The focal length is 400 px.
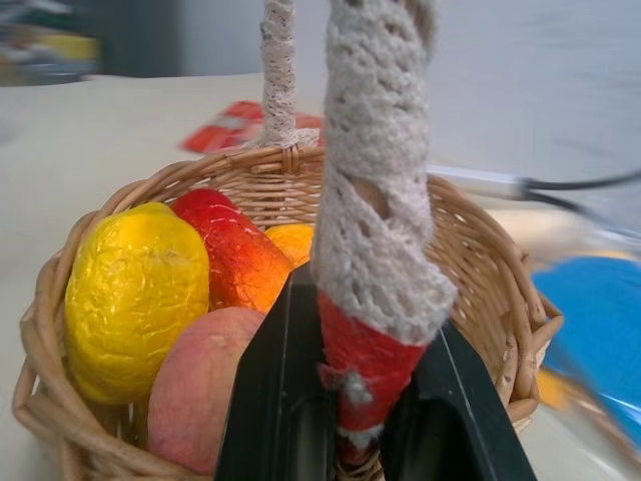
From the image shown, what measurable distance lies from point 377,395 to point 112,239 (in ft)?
0.372

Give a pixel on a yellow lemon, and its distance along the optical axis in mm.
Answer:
(130,295), 128 mm

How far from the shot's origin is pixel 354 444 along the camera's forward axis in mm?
62

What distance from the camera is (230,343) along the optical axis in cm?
11.5

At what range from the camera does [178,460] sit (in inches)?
4.03

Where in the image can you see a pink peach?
[195,386]

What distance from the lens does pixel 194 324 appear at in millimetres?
122

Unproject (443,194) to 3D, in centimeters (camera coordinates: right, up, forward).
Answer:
(7.1, 2.5, 22.0)

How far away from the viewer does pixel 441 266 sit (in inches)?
9.05

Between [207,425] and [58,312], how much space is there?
0.253 feet

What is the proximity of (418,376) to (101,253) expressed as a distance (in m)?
0.116

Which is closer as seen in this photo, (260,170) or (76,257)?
(76,257)

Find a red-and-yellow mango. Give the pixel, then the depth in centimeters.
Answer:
(235, 257), 17.2 centimeters

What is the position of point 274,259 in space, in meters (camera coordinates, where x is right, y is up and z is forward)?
(-0.019, -0.009, 0.183)

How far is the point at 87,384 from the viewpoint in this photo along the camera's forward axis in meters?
0.128

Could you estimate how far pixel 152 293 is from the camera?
0.132 m

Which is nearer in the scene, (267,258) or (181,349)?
(181,349)

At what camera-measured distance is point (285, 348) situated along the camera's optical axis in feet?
0.205

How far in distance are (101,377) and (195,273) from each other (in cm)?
4.5

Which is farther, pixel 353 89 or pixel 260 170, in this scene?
pixel 260 170
